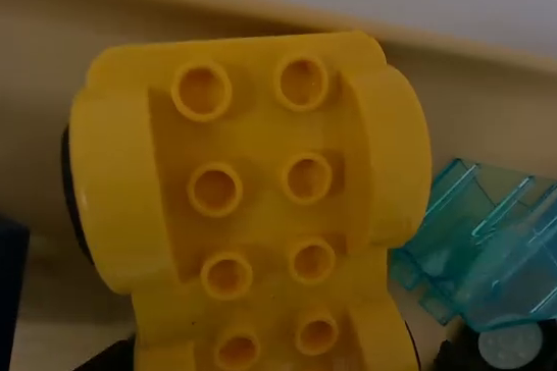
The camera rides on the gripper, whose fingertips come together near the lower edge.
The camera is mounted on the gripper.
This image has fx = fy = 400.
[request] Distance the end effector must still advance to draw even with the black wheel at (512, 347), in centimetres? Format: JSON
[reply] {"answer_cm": 0.6}
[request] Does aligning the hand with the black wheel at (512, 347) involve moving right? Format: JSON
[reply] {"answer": true}
